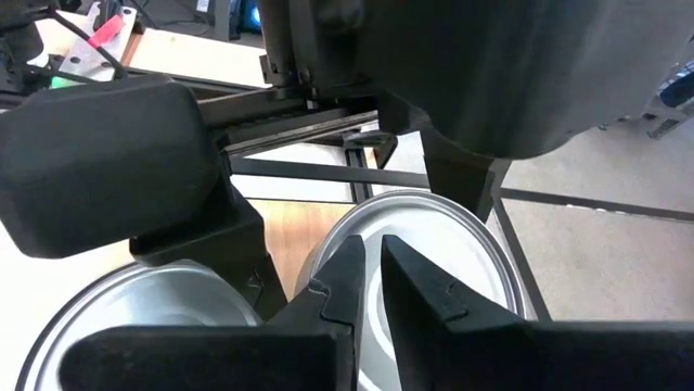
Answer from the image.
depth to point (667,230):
220.8 cm
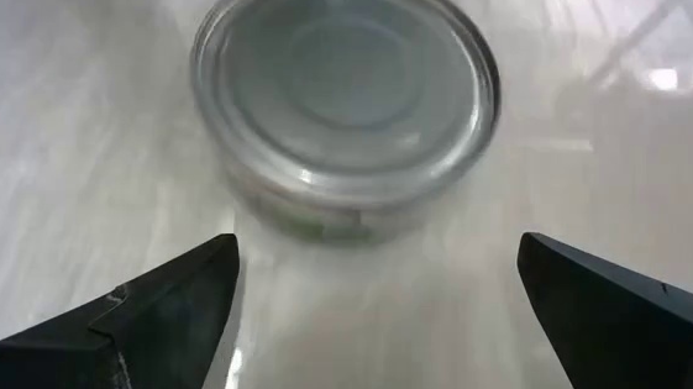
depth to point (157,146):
13.9 cm
